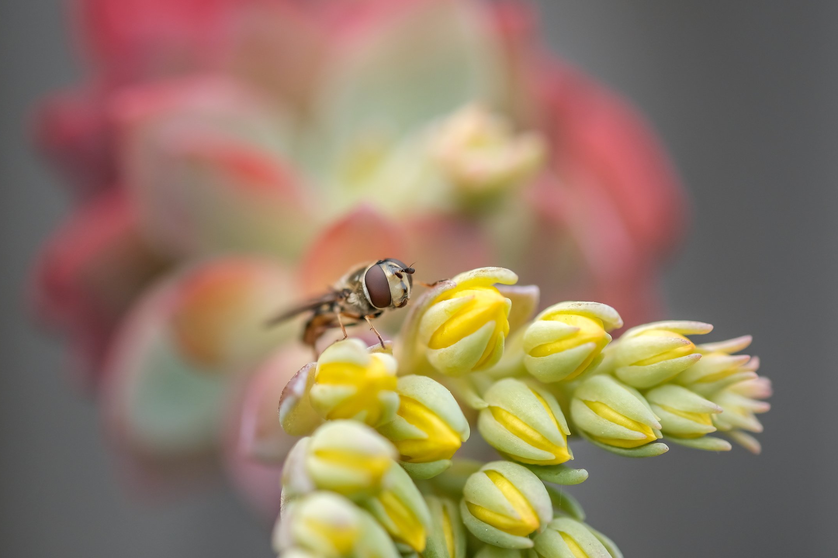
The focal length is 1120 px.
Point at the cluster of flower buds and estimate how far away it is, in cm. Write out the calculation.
Pixel: (513, 411)
Edge pixels: (283, 475), (755, 359)
Span in pixels = sqrt((755 - 283)^2 + (475 - 359)^2) = 486 px
Real span ≈ 2.3 cm
Depth = focal length * real span / span in pixels = 1120 * 2.3 / 486 = 5.3 cm
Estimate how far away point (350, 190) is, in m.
0.097
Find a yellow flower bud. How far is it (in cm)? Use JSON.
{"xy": [486, 153], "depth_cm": 8.6}
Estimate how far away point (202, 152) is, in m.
0.086
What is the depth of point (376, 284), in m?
0.057
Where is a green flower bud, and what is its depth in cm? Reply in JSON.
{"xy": [467, 322], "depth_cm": 5.2}
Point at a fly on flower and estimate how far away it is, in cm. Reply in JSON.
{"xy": [356, 299], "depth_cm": 5.9}
